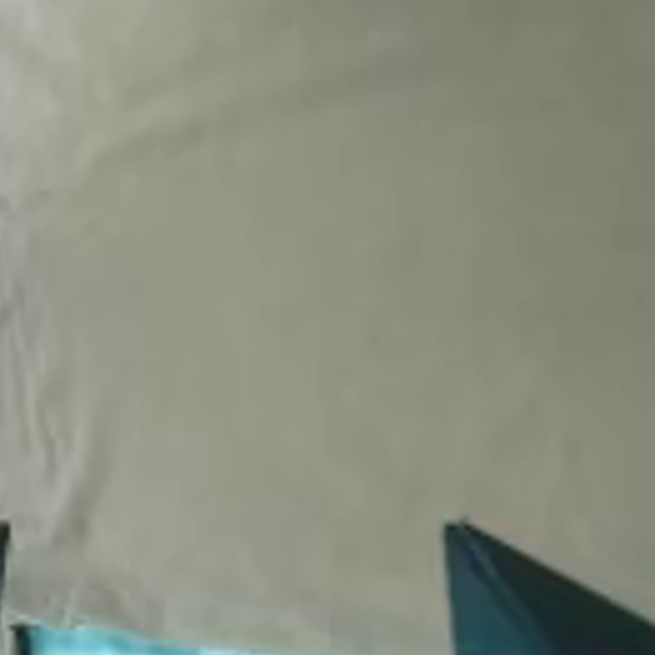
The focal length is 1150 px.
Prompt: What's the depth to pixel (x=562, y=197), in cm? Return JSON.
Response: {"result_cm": 25.7}

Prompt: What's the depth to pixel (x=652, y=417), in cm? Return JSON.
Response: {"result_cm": 24.9}

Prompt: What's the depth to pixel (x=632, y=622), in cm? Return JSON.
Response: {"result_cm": 15.7}

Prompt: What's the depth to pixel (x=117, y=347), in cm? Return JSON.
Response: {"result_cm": 39.2}

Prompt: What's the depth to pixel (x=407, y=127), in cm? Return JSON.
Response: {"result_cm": 28.5}

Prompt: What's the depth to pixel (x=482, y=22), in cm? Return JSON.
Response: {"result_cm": 26.4}

